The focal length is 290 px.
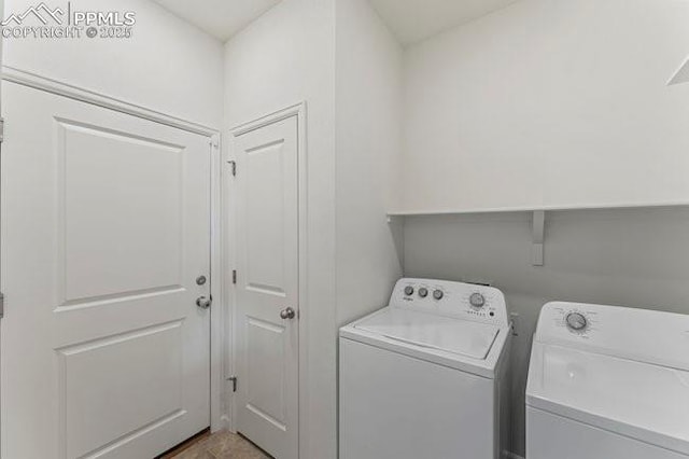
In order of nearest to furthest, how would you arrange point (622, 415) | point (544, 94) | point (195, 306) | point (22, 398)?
point (622, 415)
point (22, 398)
point (544, 94)
point (195, 306)

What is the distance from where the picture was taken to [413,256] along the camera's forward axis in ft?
6.59

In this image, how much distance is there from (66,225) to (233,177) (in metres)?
0.87

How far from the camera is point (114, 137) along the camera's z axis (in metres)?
1.50

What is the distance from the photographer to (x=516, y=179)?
164 centimetres

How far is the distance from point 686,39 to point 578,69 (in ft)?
1.18

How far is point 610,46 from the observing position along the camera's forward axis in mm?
1386

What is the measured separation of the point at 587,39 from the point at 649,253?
1.07 m

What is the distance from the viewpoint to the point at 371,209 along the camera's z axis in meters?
1.71

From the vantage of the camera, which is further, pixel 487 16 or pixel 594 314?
pixel 487 16

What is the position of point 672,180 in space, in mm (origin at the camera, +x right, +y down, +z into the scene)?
(1423, -213, 1264)

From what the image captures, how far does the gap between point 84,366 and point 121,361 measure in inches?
5.9

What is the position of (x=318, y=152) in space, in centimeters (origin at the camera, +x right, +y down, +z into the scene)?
(-13, -39, 149)

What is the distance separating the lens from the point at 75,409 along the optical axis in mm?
1372

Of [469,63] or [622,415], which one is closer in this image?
[622,415]

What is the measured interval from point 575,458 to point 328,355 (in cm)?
96

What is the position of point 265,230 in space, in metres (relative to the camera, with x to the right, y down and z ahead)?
(-0.48, 0.00, 1.75)

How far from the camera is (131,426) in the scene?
155cm

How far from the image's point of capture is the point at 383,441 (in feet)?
4.09

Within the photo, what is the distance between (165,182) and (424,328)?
64.4 inches

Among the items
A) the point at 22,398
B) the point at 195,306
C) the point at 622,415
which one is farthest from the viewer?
the point at 195,306

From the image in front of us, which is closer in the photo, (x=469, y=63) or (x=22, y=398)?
(x=22, y=398)

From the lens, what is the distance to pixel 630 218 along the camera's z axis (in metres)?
1.35
